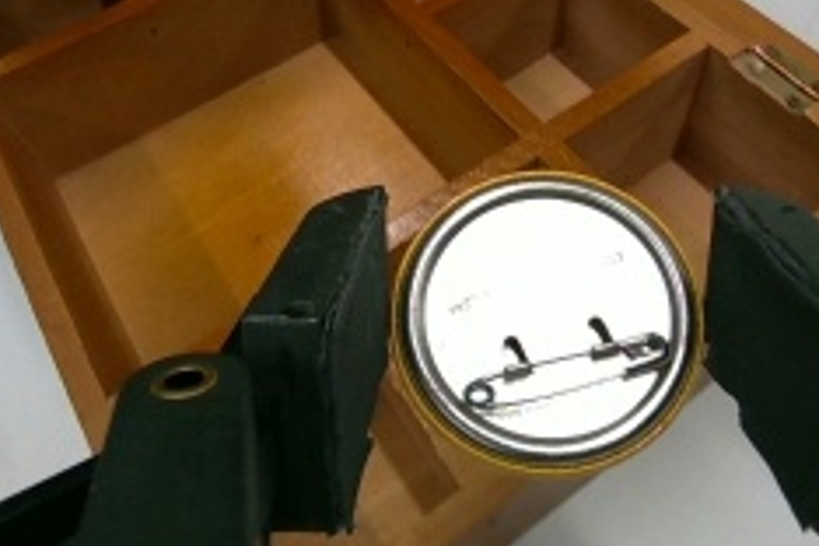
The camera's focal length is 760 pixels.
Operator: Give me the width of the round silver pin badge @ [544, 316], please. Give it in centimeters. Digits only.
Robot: 3.6
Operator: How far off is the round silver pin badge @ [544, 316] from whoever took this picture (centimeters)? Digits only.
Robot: 9.1
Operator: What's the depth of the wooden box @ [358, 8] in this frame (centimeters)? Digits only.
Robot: 25.6
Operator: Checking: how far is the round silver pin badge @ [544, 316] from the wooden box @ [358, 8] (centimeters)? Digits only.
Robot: 18.9
